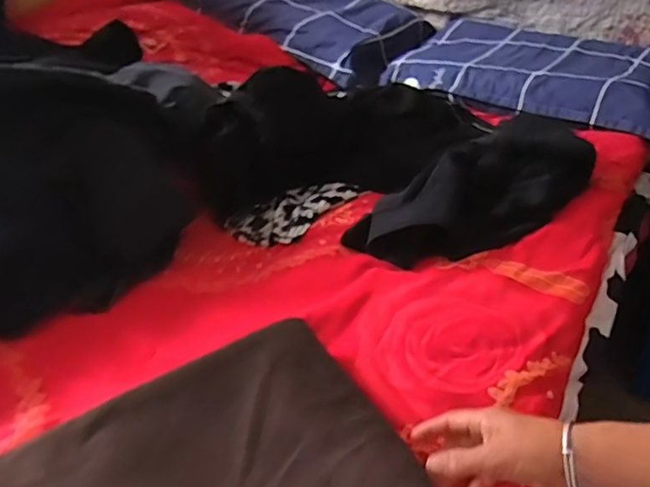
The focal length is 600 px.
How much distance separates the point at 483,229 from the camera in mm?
775

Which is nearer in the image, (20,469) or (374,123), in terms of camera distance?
(20,469)

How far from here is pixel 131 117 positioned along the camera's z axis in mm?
899

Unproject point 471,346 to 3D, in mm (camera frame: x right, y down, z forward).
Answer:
(160, 112, 635)

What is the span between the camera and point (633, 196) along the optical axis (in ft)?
2.953

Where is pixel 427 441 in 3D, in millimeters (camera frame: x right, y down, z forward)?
(94, 177, 540)

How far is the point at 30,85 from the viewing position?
842mm

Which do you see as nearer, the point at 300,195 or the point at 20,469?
the point at 20,469

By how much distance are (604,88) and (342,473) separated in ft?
2.904

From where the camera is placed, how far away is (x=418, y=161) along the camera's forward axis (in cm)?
106.4

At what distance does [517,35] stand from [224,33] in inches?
26.81

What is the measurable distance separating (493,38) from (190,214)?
0.856m

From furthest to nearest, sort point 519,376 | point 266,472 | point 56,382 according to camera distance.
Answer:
point 56,382 > point 519,376 > point 266,472

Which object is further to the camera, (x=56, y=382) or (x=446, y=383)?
(x=56, y=382)

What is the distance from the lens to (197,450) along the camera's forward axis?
1.745ft

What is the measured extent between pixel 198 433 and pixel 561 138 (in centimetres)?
63.9

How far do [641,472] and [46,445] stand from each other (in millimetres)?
467

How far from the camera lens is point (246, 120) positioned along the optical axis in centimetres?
95.6

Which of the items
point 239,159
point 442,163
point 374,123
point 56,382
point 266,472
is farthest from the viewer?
point 374,123

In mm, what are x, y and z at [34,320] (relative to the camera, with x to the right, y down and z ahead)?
(-316, 85, 795)

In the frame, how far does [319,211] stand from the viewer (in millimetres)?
889

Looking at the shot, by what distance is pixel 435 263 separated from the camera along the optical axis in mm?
770

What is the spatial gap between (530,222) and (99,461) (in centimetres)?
55.4
